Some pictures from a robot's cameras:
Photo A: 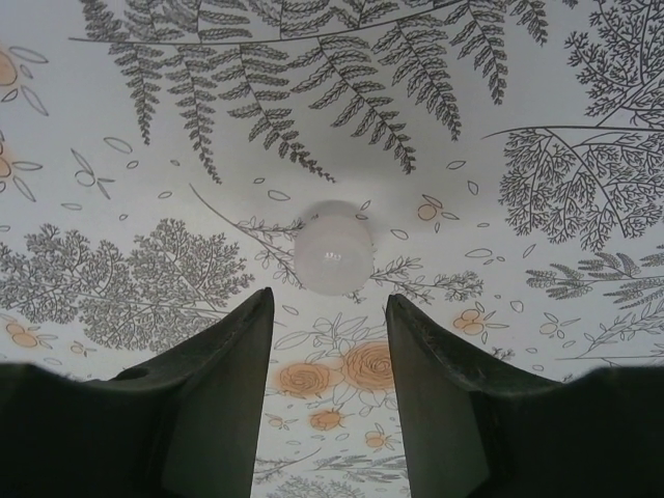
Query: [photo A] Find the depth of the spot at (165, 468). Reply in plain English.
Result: It's about 0.061 m away.
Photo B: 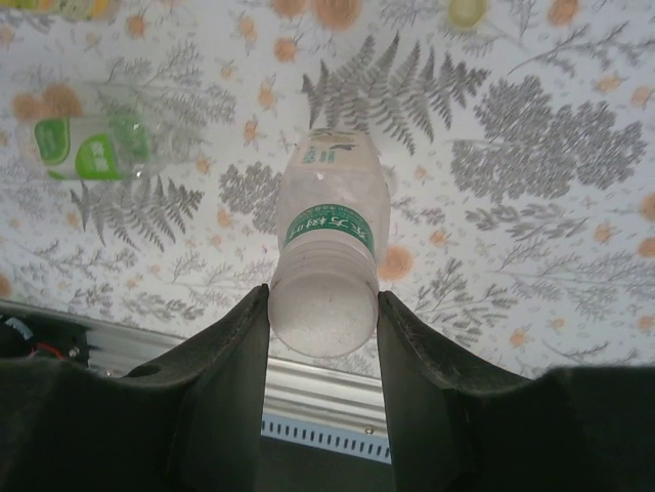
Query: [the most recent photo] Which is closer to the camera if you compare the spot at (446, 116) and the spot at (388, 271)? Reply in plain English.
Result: The spot at (446, 116) sits closer.
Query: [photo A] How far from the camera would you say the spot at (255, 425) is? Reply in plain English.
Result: Approximately 0.116 m.
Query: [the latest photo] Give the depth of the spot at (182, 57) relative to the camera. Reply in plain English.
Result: Around 0.365 m.
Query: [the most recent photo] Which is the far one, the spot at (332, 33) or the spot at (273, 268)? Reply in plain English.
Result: The spot at (273, 268) lies farther out.
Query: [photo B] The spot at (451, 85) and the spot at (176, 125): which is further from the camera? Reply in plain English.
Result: Probably the spot at (176, 125).
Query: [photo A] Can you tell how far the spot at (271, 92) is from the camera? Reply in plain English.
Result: I'd say 0.136 m.
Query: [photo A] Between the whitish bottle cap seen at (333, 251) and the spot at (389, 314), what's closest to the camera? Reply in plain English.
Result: I'd say the spot at (389, 314).
